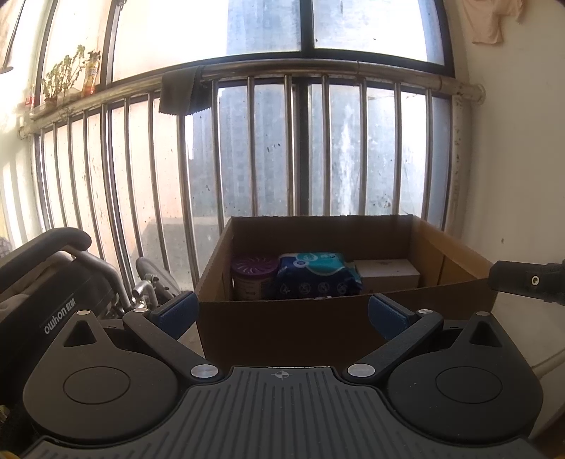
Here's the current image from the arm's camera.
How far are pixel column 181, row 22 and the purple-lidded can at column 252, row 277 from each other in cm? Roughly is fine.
About 103 cm.
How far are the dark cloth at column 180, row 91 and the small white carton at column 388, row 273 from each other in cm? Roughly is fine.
About 77 cm.
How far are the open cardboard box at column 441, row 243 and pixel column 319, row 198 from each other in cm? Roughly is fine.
About 59 cm.
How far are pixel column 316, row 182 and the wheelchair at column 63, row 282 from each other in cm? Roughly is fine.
About 76 cm.
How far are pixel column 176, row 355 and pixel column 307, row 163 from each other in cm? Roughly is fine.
About 83 cm.
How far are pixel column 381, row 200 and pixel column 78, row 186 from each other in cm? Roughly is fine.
About 123 cm.
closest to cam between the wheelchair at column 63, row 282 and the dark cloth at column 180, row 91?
The wheelchair.
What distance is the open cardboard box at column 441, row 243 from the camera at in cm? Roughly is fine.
About 31 cm.
